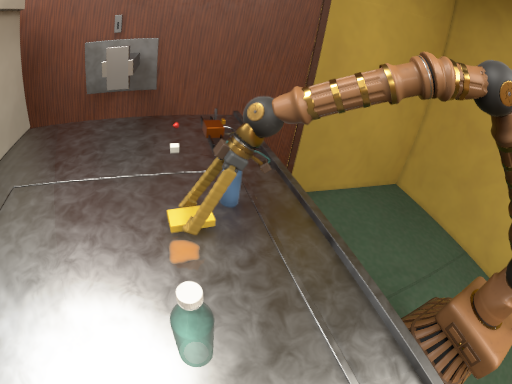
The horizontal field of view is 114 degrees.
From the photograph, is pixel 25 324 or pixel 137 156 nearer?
pixel 25 324

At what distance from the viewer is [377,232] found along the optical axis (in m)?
2.117

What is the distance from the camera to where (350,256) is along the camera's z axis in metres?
0.626

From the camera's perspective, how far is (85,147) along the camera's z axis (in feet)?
3.062

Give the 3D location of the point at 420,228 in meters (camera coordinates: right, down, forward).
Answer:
(1.697, 0.377, 2.257)

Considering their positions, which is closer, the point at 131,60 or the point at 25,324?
the point at 25,324

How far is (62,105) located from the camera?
1140 millimetres

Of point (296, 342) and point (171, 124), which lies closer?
point (296, 342)

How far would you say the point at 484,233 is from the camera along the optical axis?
1.821 metres

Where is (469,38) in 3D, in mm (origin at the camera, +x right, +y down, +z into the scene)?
(2188, -1573, 1640)

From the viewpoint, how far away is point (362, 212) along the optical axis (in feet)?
7.675

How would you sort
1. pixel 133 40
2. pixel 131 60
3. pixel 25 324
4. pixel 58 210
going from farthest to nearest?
pixel 133 40 → pixel 131 60 → pixel 58 210 → pixel 25 324

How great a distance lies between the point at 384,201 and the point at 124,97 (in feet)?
8.550

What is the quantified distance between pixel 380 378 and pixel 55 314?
0.676m

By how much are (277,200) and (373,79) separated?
49.3 cm

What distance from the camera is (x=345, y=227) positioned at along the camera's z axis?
2116mm

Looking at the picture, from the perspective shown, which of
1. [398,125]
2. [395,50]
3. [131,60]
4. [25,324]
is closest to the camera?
[25,324]

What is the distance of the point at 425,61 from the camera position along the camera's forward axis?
373 mm

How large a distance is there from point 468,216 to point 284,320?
2.625 meters

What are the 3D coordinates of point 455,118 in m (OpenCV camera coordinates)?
(2.097, -0.772, 2.051)

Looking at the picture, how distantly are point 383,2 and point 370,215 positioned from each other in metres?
1.956

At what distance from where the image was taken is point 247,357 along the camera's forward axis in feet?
1.331

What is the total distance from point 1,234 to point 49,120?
3.290ft
